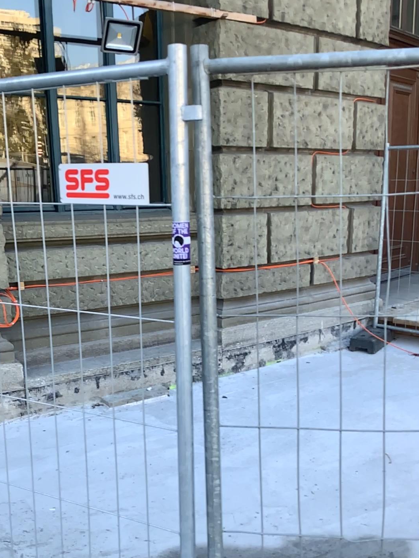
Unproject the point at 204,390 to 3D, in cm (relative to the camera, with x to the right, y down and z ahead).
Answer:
(-1, 28, 153)

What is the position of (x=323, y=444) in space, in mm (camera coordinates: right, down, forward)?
(727, 1055, 3960)

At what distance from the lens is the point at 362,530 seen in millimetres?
3032

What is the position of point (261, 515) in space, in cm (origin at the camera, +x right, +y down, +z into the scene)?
(27, 123, 320)

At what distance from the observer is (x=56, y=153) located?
321 cm

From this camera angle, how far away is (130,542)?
9.27 feet

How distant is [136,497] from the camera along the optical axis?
10.6 ft

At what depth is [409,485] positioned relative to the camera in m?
3.43

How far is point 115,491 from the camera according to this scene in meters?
2.30

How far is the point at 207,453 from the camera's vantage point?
5.27 feet

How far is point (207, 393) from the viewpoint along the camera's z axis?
1.54 metres

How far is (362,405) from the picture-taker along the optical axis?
453 centimetres
